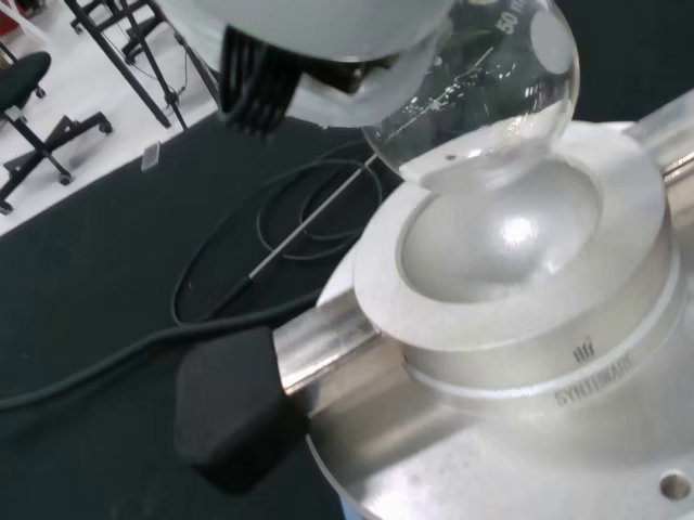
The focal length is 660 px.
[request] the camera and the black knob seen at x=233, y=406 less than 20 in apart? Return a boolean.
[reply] true
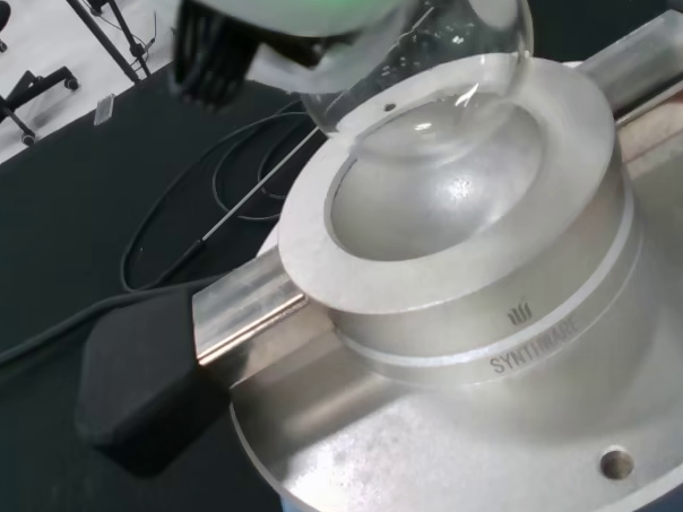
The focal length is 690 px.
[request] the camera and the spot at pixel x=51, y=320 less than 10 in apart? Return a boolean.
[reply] false
